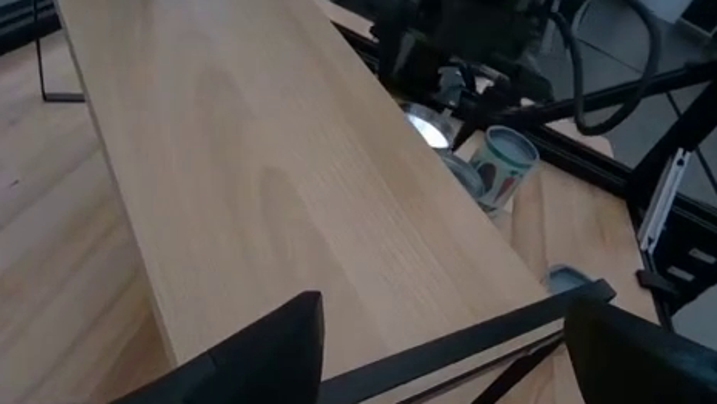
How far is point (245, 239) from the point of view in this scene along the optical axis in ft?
0.730

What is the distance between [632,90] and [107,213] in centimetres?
61.6

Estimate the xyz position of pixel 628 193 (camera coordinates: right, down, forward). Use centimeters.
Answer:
(40.8, -1.4, 72.0)

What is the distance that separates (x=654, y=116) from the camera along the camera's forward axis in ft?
10.420

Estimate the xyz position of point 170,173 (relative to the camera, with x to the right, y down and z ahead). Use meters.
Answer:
(-0.085, -0.013, 0.237)

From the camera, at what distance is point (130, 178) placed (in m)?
0.227

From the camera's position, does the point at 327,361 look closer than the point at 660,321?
Yes

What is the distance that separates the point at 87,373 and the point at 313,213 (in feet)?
0.590

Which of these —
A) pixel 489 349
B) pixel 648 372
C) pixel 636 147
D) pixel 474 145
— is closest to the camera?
pixel 648 372

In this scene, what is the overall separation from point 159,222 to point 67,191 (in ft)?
0.762

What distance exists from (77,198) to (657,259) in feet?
2.386

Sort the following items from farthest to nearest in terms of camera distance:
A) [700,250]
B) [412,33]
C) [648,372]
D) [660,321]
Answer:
[700,250], [660,321], [412,33], [648,372]

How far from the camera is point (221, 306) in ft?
0.635

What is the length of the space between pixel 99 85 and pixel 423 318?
20.0cm

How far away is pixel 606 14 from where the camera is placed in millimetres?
4423

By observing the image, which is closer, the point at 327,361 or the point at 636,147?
the point at 327,361

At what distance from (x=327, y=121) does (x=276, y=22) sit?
12.3 centimetres

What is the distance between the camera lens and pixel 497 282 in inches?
10.31

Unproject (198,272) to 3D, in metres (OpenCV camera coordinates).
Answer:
(-0.062, 0.028, 0.202)

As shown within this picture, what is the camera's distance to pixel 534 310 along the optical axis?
0.206 m

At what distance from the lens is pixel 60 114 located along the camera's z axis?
1.498 feet

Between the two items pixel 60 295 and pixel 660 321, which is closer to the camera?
pixel 60 295

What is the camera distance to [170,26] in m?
0.334
